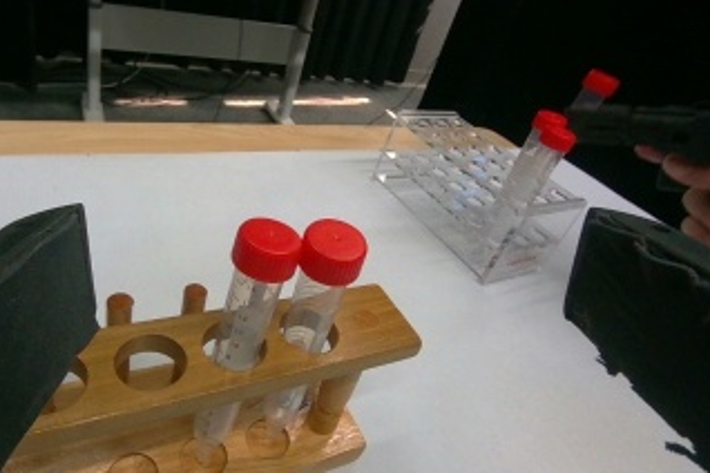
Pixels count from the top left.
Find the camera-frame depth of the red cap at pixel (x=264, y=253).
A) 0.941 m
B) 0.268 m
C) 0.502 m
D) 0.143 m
D
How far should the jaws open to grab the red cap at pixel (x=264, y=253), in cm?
2.0 cm
